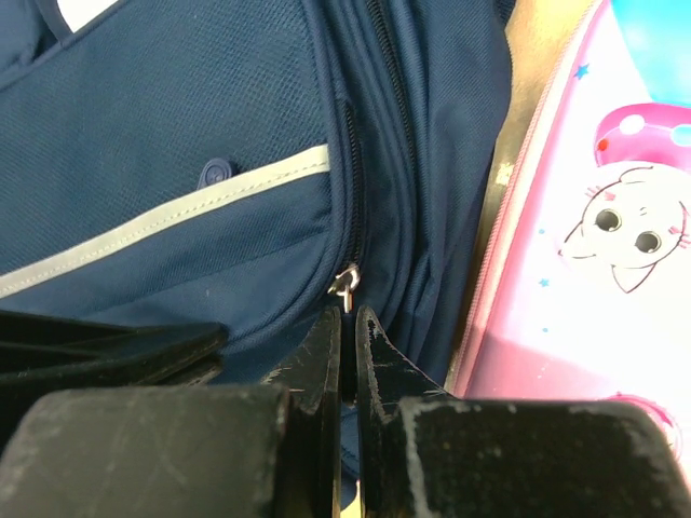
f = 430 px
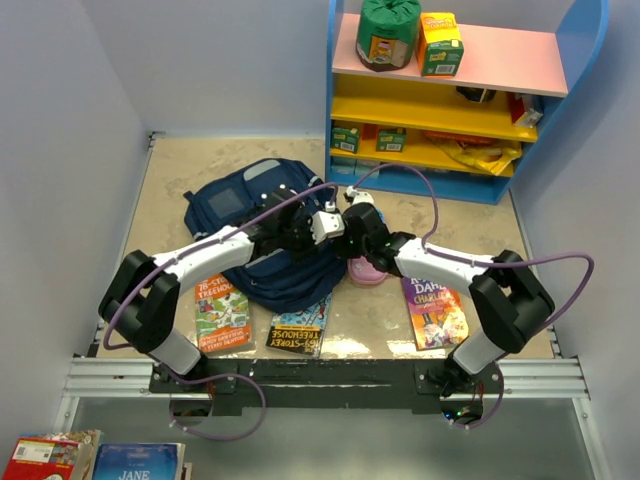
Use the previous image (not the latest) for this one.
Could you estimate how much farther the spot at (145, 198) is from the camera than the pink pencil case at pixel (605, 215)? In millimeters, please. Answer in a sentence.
Taking the pink pencil case at pixel (605, 215) as the reference, the spot at (145, 198) is farther away by 22 mm.
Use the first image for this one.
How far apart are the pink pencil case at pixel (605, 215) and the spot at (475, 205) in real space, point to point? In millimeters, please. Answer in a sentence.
As the crow flies, the pink pencil case at pixel (605, 215) to the spot at (475, 205) is 44 mm.
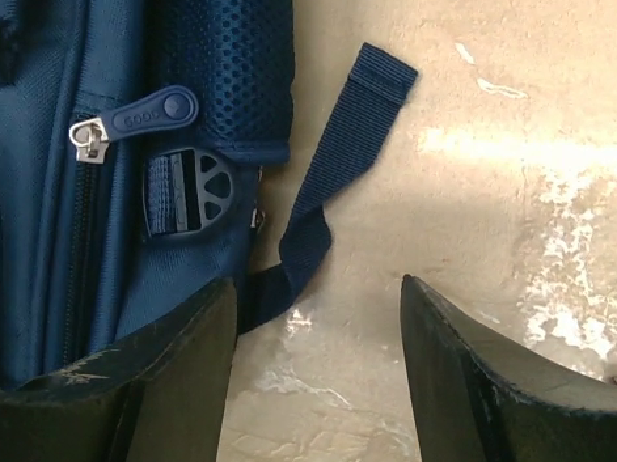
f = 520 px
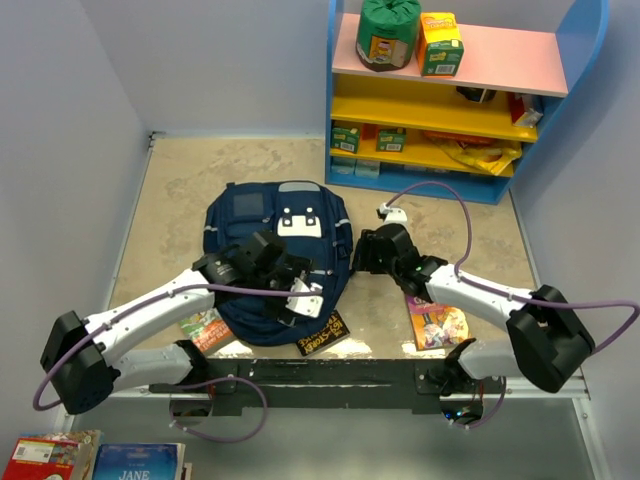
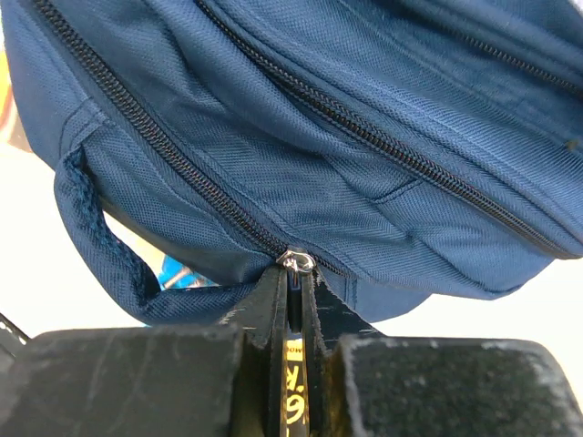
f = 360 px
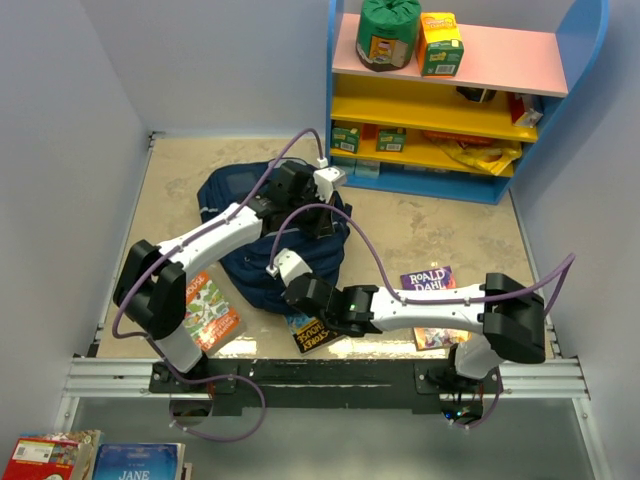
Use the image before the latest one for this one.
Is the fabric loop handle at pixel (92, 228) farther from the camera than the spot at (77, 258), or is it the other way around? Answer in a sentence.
Between the fabric loop handle at pixel (92, 228) and the spot at (77, 258), the greater distance from the camera belongs to the spot at (77, 258).
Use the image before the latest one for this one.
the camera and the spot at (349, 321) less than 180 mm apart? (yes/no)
yes
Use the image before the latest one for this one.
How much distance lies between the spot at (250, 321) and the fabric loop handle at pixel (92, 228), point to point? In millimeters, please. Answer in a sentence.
In the real scene, the spot at (250, 321) and the fabric loop handle at pixel (92, 228) are separated by 81 mm, point to point.
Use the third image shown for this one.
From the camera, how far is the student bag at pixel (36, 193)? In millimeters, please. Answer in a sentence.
Seen from the camera, the student bag at pixel (36, 193) lies at a depth of 159 mm.
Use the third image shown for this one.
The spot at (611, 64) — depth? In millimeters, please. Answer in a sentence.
Measured from the camera, the spot at (611, 64) is 176 mm away.
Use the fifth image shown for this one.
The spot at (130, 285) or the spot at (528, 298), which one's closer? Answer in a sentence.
Measured from the camera, the closer of the spot at (528, 298) and the spot at (130, 285) is the spot at (130, 285).
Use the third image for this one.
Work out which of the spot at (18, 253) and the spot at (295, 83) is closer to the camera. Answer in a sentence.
Comparing the spot at (18, 253) and the spot at (295, 83), the smaller distance from the camera belongs to the spot at (18, 253).
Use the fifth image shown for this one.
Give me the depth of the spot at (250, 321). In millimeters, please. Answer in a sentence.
The camera sees the spot at (250, 321) at a depth of 82 mm.
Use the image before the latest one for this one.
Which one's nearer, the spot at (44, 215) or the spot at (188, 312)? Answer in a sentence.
The nearer to the camera, of the spot at (44, 215) and the spot at (188, 312), is the spot at (188, 312).
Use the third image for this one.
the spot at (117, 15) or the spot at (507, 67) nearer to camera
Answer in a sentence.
Between the spot at (117, 15) and the spot at (507, 67), the lens is nearest to the spot at (117, 15).
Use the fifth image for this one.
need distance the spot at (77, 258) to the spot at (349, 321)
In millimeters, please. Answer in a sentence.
The direct distance between the spot at (77, 258) and the spot at (349, 321) works out to 204 mm.
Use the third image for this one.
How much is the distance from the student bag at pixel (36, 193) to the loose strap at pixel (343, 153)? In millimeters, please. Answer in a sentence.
The distance separating the student bag at pixel (36, 193) and the loose strap at pixel (343, 153) is roughly 107 mm.
